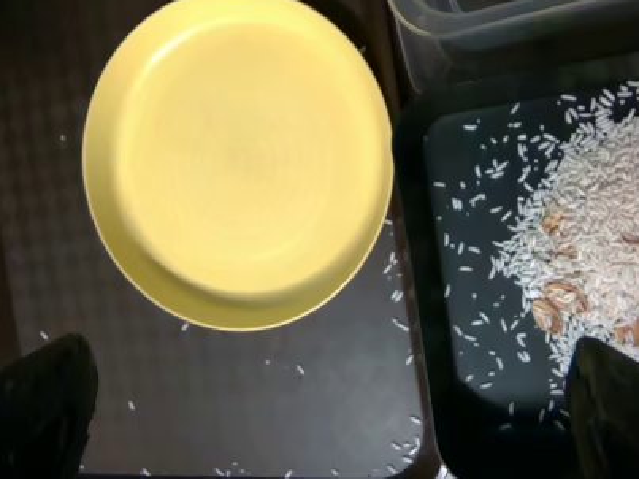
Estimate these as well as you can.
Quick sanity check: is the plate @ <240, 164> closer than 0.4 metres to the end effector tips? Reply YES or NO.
YES.
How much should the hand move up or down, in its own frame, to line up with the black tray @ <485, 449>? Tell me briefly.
Move the gripper 15.9 centimetres down.
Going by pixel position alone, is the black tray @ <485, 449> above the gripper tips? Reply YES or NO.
NO.
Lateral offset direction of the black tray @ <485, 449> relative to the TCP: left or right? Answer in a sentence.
The lateral correction needed for the black tray @ <485, 449> is to the right.
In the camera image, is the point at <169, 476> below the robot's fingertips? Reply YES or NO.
YES.
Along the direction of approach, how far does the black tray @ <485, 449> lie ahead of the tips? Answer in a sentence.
Counting only the direction the gripper points, the black tray @ <485, 449> is ahead of the jaw tips by 11.4 centimetres.
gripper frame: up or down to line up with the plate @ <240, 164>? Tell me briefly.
Go down.
